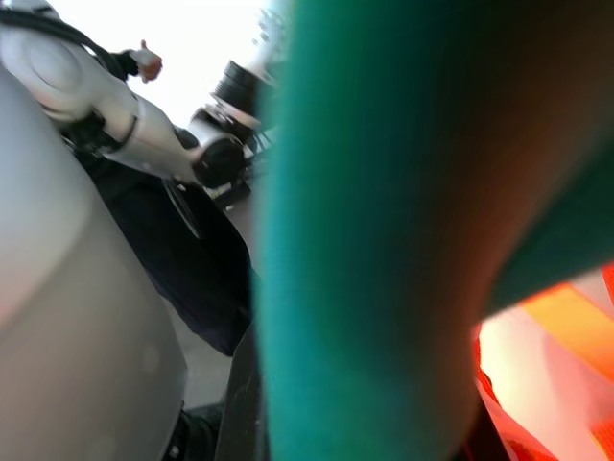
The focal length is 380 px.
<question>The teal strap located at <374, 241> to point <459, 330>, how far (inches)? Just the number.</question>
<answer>1</answer>
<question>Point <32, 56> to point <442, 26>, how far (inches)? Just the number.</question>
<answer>11</answer>
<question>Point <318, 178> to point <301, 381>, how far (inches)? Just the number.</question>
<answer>1</answer>
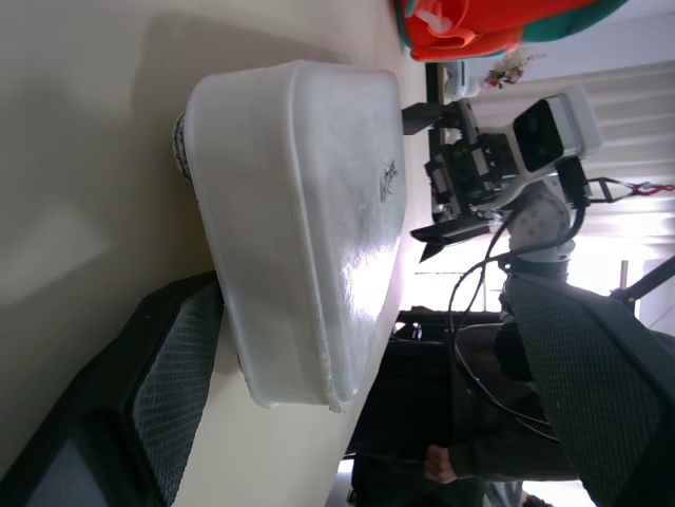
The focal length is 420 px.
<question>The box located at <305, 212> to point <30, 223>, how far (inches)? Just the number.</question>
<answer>2</answer>
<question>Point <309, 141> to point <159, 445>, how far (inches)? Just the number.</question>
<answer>2</answer>
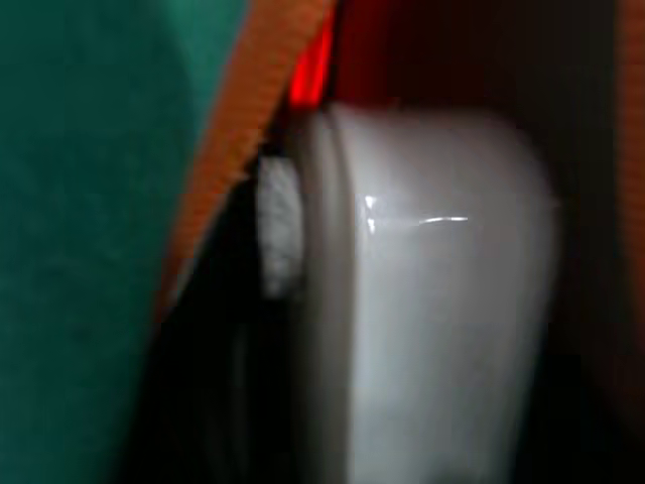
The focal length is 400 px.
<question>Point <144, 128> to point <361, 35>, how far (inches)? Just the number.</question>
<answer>3</answer>
